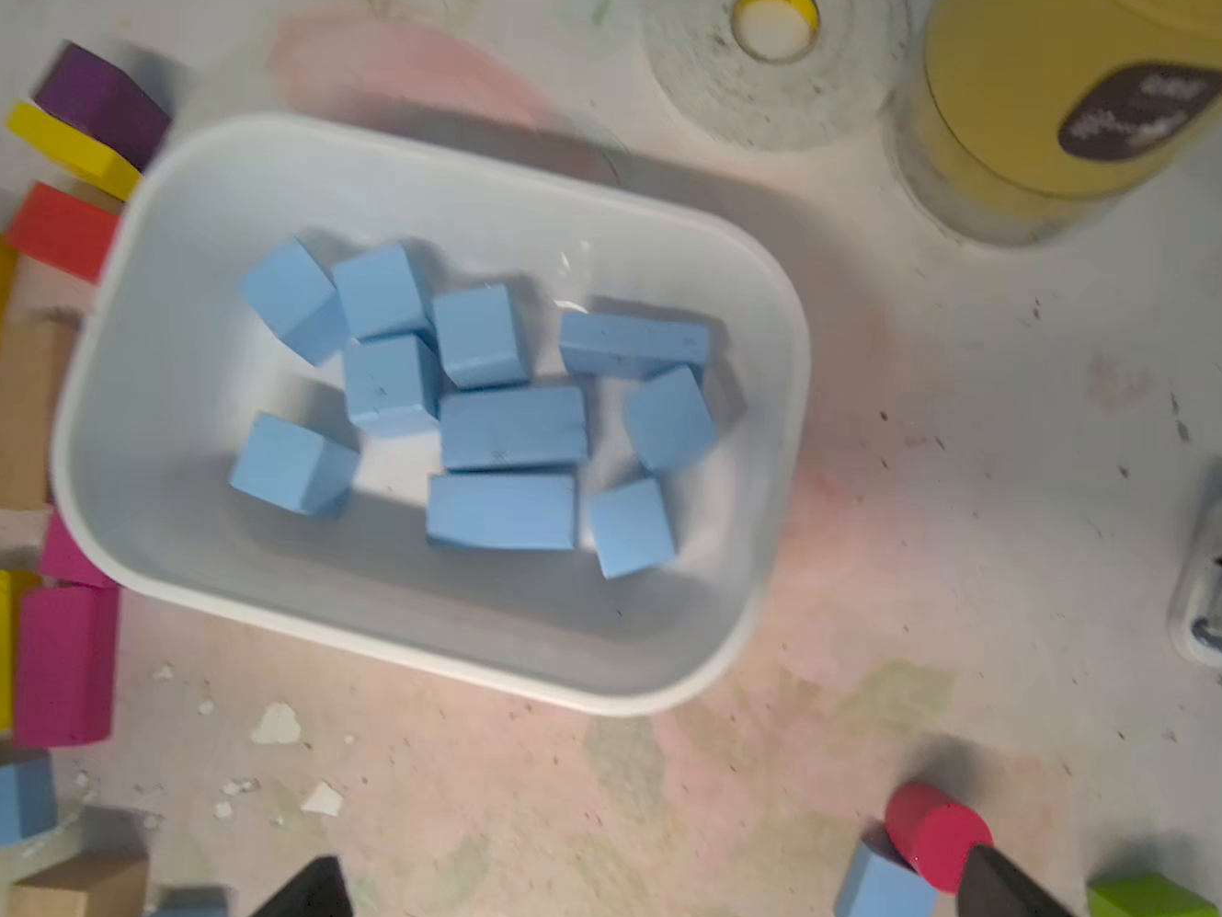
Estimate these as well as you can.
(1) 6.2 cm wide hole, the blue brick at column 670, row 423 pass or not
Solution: Yes
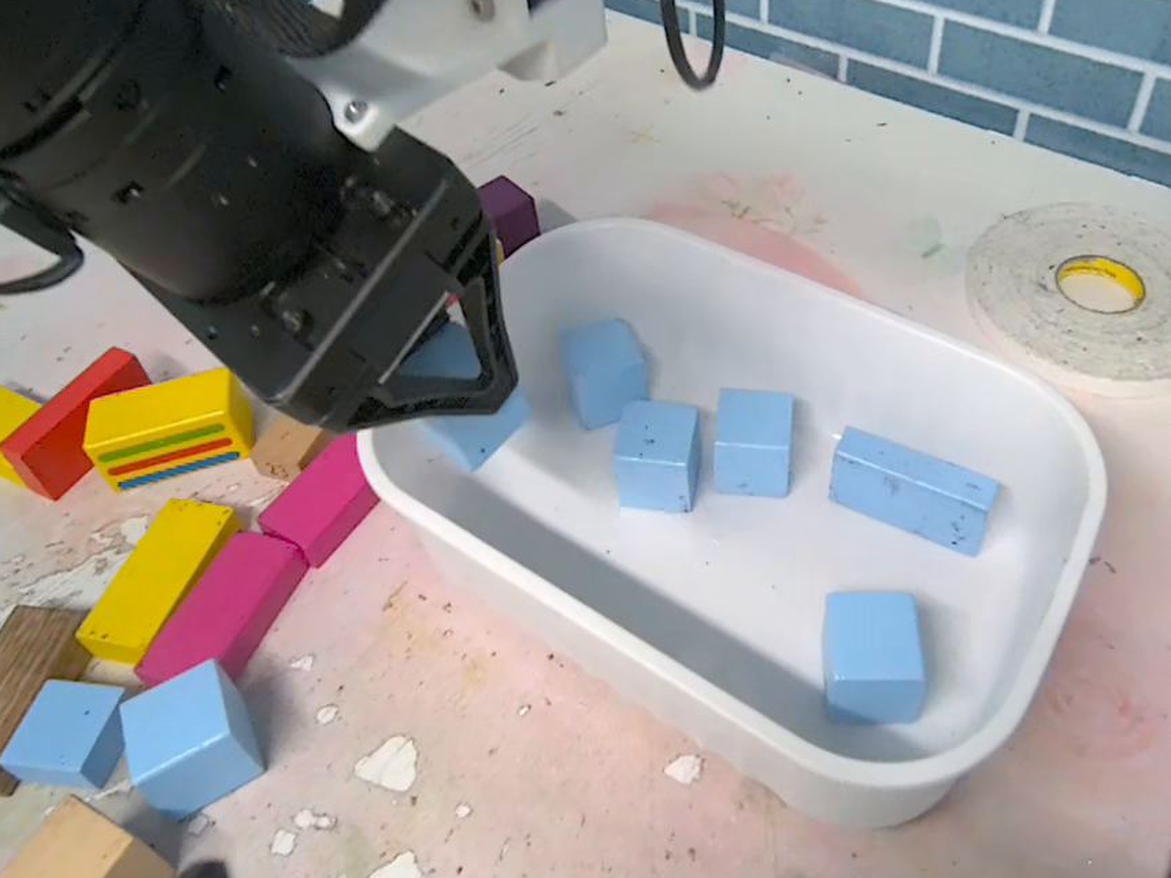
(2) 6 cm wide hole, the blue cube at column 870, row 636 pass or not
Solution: Yes
